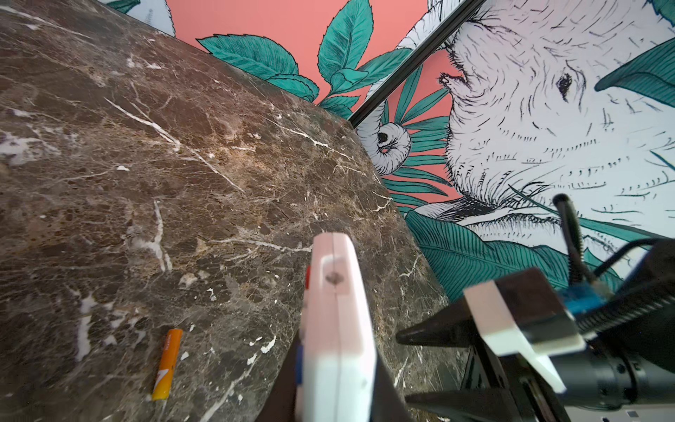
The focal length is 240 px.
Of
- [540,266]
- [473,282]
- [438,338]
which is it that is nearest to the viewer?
[438,338]

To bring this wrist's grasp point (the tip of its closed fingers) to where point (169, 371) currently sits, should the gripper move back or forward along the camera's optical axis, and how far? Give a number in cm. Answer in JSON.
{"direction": "forward", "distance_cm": 8.4}

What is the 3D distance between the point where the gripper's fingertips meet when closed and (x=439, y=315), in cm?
17.4

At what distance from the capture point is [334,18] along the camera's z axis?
54.1 cm

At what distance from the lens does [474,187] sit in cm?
67.2

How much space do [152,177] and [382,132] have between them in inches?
28.57

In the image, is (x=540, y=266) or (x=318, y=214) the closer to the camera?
(x=318, y=214)

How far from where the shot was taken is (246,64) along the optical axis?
0.529 meters

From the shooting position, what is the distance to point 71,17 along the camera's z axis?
27.6 cm

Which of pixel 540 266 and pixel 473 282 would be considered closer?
pixel 540 266

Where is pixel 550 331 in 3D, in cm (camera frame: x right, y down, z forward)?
(12.3, 6.7, 13.2)

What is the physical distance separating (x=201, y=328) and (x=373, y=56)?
2.393 feet

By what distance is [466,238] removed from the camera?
686 mm

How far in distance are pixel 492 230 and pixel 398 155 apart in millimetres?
343

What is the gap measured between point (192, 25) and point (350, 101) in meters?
0.493

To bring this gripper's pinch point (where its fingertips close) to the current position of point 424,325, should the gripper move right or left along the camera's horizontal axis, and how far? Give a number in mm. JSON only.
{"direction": "right", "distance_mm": 92}

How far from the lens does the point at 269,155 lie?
0.410 meters

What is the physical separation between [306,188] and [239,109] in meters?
0.172

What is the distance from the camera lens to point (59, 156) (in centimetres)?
20.3

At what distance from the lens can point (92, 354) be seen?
0.531 ft

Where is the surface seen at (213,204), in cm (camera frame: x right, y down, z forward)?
(-14.0, 0.1, 28.5)

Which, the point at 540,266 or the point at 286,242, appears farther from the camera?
the point at 540,266

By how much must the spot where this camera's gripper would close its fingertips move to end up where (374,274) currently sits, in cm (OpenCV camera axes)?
(8.6, 7.7, 36.2)

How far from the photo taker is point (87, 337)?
6.44 inches

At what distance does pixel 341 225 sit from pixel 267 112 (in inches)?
10.20

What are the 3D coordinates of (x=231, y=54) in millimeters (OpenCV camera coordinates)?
(-207, -292, 497)

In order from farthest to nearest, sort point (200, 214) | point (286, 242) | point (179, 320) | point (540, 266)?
1. point (540, 266)
2. point (286, 242)
3. point (200, 214)
4. point (179, 320)
